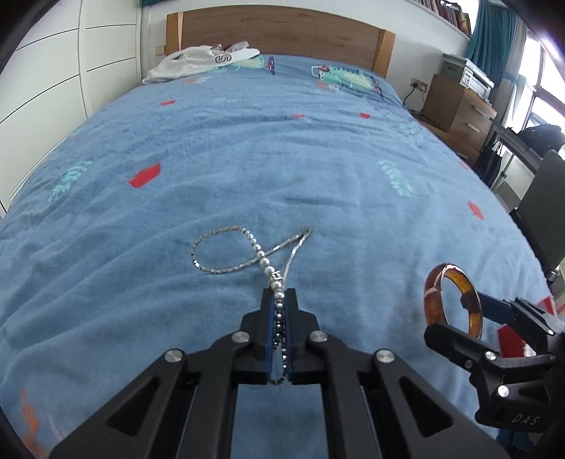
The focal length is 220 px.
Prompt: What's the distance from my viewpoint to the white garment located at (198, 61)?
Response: 75.5 cm

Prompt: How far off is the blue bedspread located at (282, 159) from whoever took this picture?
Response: 26.7 cm

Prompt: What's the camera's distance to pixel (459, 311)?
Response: 15.2 cm

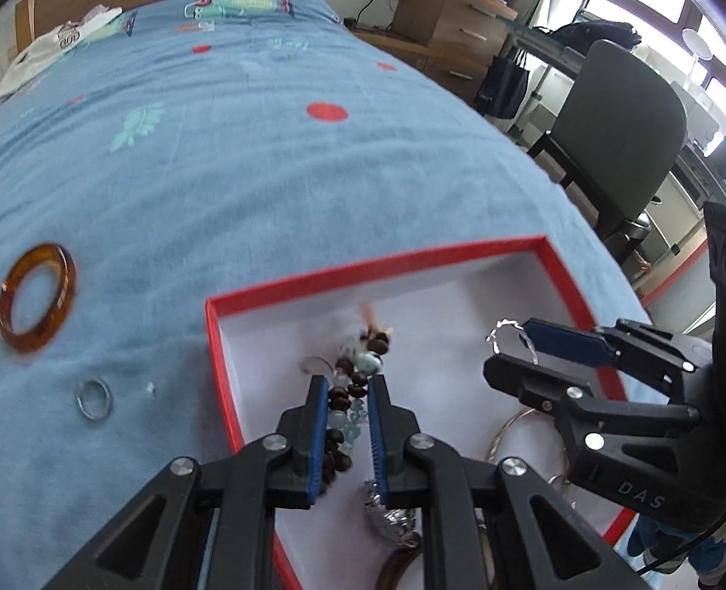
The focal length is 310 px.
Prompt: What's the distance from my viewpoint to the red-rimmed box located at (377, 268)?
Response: 13.7 cm

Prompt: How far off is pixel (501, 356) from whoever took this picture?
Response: 13.0 cm

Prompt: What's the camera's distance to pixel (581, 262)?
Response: 24.4 cm

